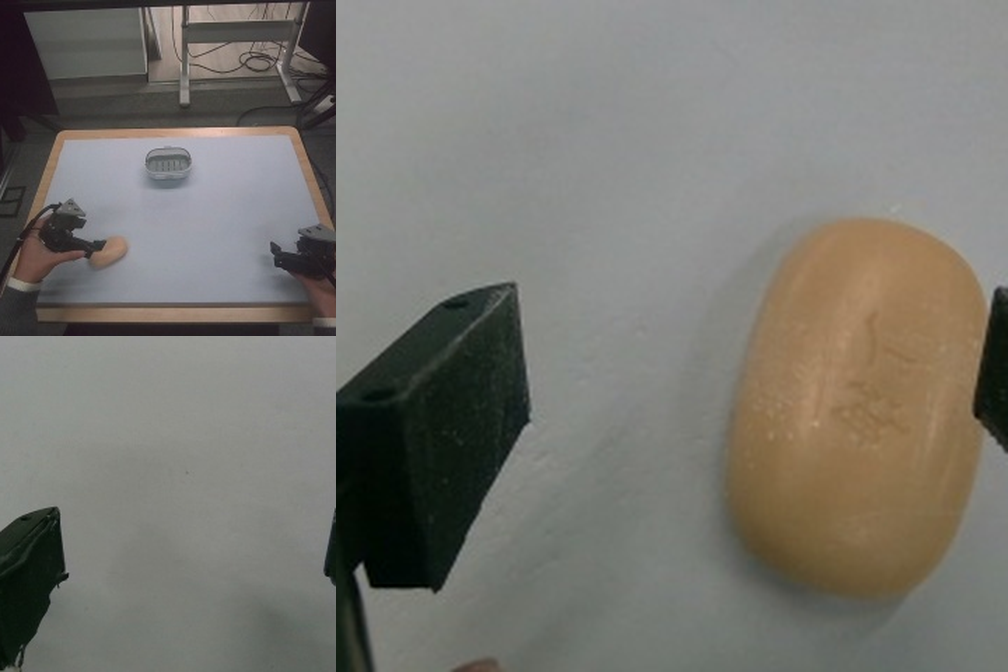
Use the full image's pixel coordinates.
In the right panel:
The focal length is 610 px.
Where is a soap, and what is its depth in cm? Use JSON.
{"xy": [857, 406], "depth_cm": 13.4}
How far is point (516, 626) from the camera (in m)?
0.143
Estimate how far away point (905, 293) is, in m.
0.144
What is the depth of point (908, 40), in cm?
19.9
